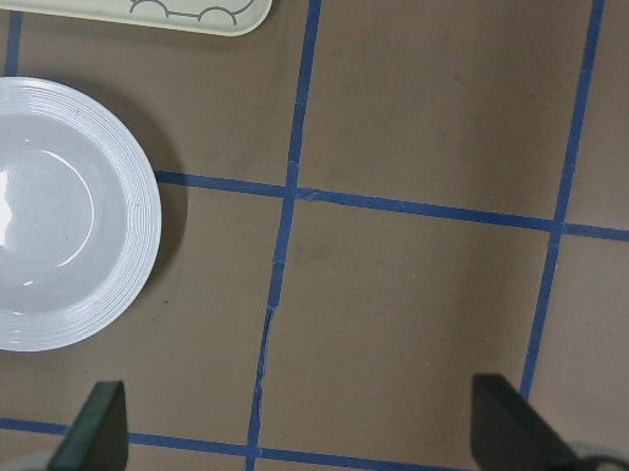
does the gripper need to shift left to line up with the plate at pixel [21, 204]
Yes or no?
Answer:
yes
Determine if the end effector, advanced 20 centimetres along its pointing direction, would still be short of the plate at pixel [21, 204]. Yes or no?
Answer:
yes
